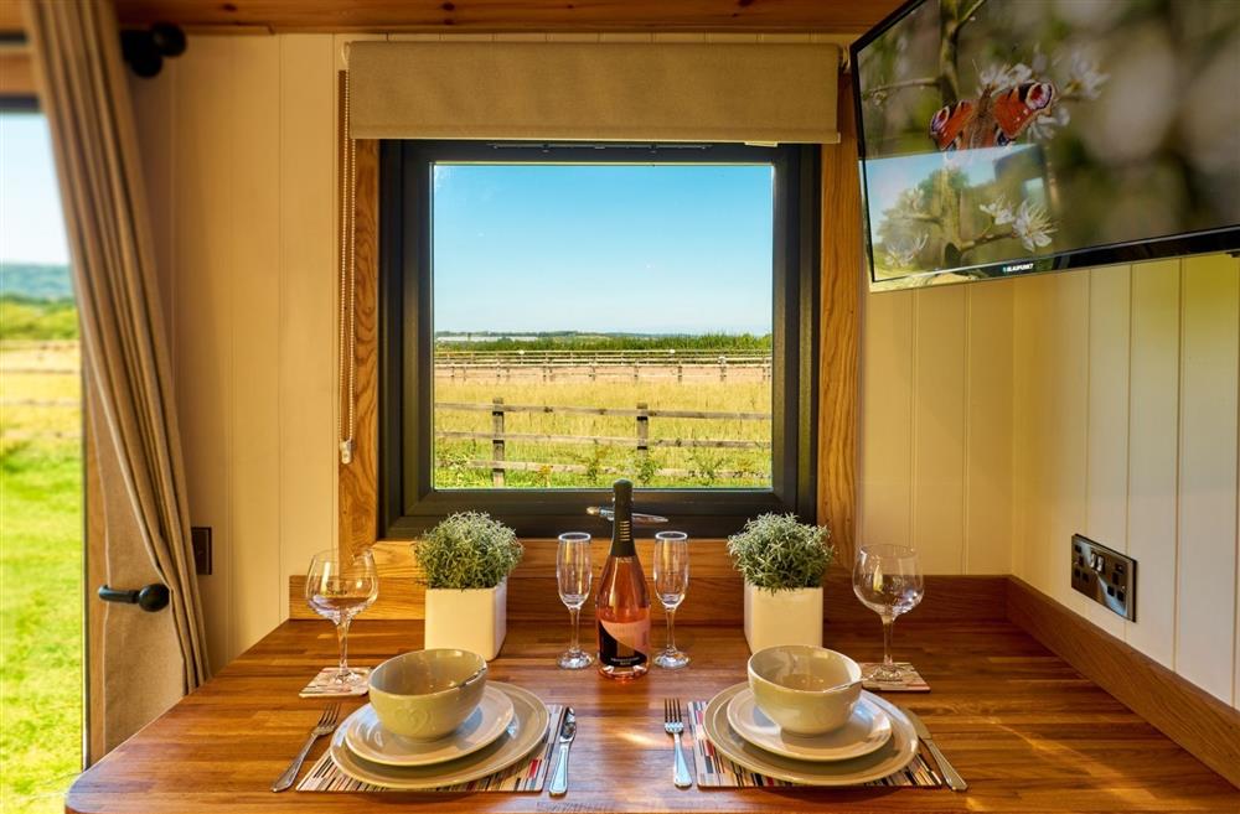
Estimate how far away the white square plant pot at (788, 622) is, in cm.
133.3
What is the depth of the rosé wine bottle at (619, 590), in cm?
128.2
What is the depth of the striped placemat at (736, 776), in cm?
94.2
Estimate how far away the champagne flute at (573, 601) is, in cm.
130.3
